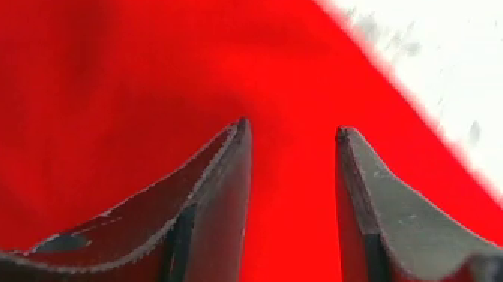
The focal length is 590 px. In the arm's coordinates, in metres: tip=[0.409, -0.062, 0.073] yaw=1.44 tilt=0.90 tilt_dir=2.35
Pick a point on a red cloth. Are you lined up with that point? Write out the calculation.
Red cloth: pixel (62, 3)
Spot straight below the gripper: (193, 92)
Gap right in the image ~ -0.040 m
Gap up in the image ~ 0.032 m
Image right, in the arm's axes = (cos(yaw), sin(yaw)) = (cos(1.44), sin(1.44)) = (0.130, 0.991)
Image up, in the arm's axes = (-sin(yaw), cos(yaw)) = (-0.991, 0.130)
Move = gap right * image right + gap up * image up = -0.040 * (0.130, 0.991) + 0.032 * (-0.991, 0.130) = (-0.037, -0.035) m
Target = tip + move = (0.409, -0.062) + (-0.037, -0.035) = (0.372, -0.097) m
Length of the move = sqrt((-0.037)**2 + (-0.035)**2) = 0.051 m
Lined up (within 0.02 m)? 0.051 >= 0.02, so no
